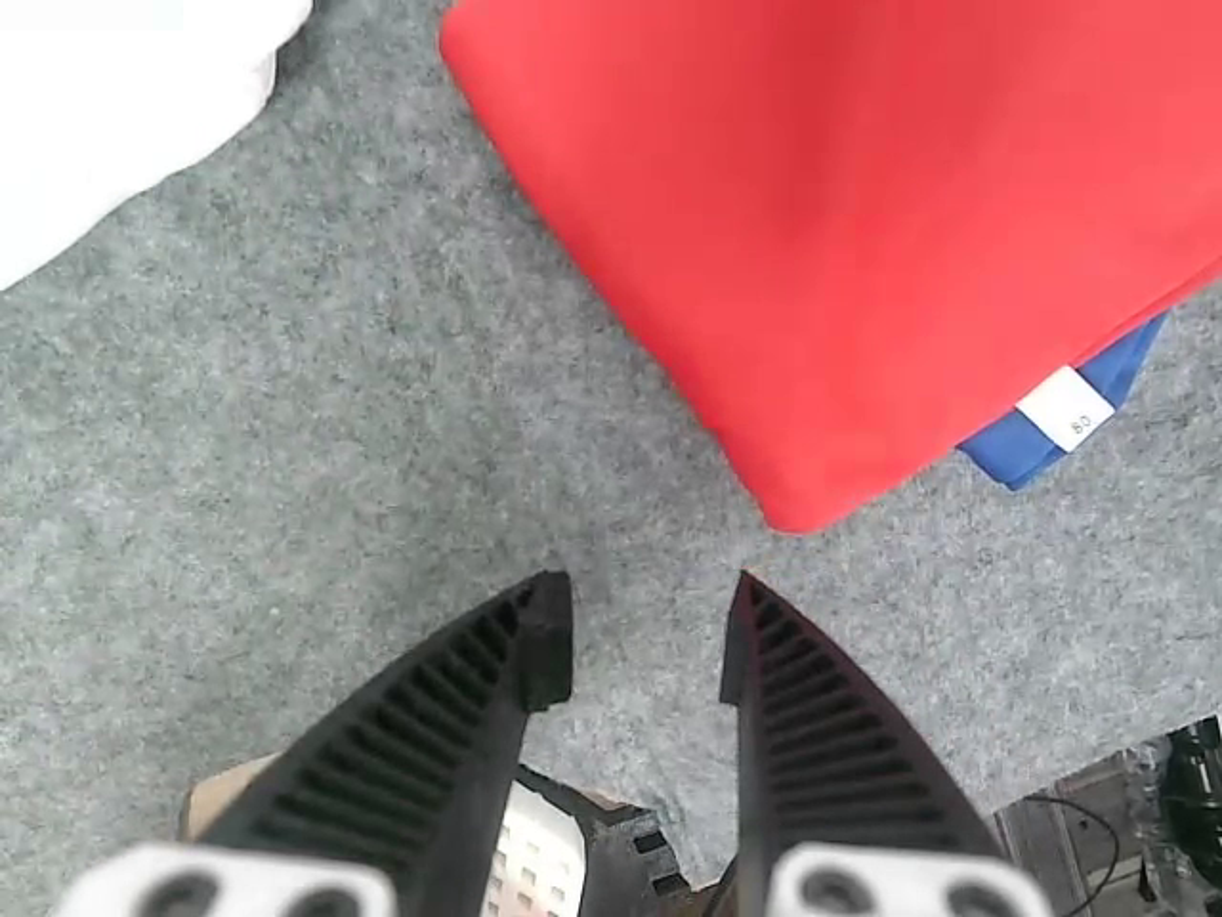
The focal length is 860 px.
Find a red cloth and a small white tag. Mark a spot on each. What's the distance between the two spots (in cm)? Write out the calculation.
Red cloth: pixel (863, 214), depth ≈ 19.1 cm
Small white tag: pixel (1066, 409), depth ≈ 20.0 cm
Gap across the image ≈ 6.5 cm
Depth gap = 20.0 - 19.1 = 0.9 cm
Distance = √(gap across the image² + depth gap²) = √(6.5² + 0.9²) = 6.6 cm
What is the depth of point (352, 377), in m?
0.228
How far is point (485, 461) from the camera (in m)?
0.235
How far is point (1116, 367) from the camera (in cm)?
20.6
